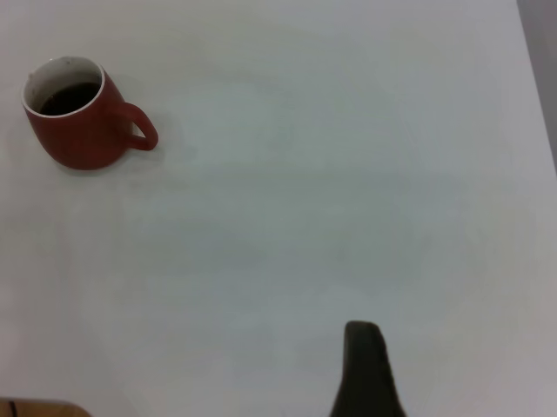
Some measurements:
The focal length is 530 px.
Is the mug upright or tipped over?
Standing upright
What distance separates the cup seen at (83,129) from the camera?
about 514 millimetres
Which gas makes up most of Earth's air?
Nitrogen makes up most of Earth's air.
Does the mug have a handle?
Yes, the mug has a handle.
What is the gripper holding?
The gripper doesn't appear to be holding anything.
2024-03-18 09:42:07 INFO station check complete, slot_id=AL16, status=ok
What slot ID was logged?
The logged slot ID was AL16.
